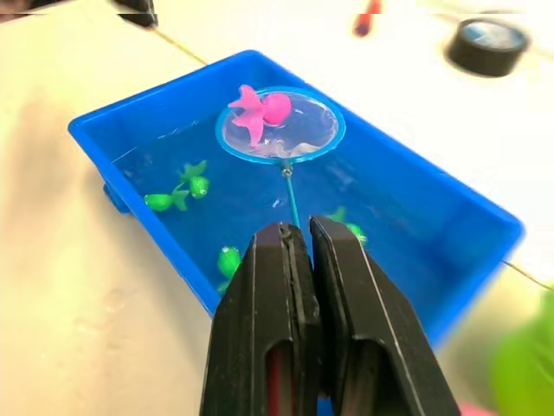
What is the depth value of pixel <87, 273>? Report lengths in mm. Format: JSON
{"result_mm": 265}
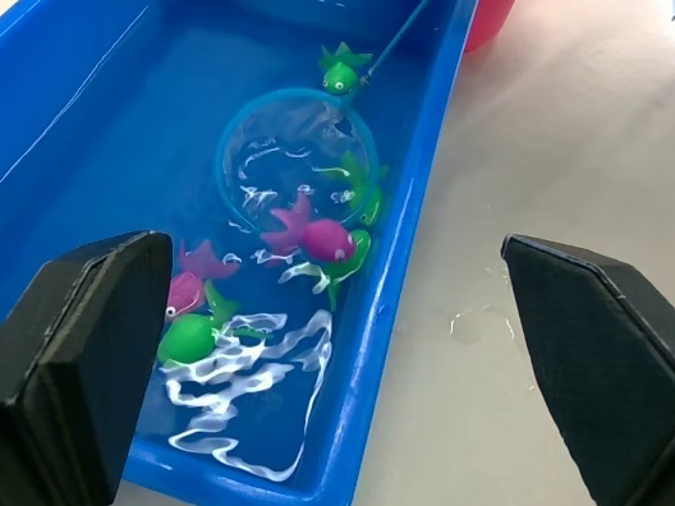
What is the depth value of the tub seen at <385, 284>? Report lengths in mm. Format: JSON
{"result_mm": 161}
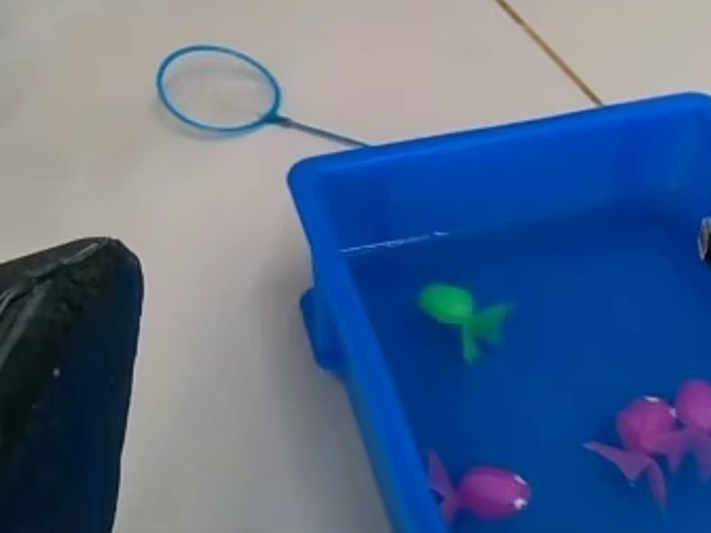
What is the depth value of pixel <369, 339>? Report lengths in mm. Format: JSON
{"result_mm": 257}
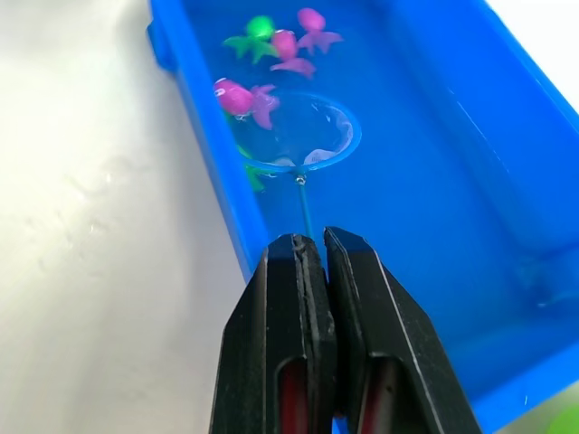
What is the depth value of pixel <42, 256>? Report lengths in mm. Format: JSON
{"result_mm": 178}
